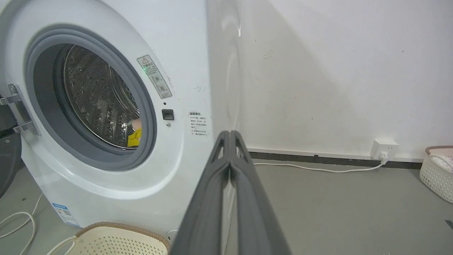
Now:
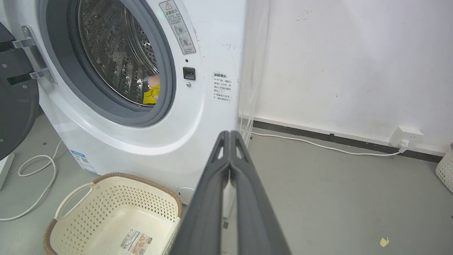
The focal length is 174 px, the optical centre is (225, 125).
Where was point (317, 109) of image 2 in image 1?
[297, 134]
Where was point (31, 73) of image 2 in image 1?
[15, 128]
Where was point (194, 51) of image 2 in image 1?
[170, 95]
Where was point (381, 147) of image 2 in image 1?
[364, 162]
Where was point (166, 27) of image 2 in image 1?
[144, 77]
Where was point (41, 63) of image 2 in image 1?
[25, 117]
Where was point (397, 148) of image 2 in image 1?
[379, 161]
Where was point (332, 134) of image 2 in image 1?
[316, 155]
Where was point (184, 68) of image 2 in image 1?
[163, 110]
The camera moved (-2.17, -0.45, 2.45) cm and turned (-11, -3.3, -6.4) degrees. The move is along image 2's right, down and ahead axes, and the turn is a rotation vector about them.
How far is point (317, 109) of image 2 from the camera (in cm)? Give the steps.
Same point in image 1: (297, 134)
Lens distortion: small
With the camera's turn undone = (297, 134) rotated by (11, 3.3, 6.4) degrees = (310, 109)
Parallax in x = 310 − 317 = -7 px, too small to triangulate
Depth ≈ 80.7 cm
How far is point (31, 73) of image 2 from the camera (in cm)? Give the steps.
Same point in image 1: (15, 128)
Lens distortion: too large to triangulate
Depth ≈ 40.2 cm
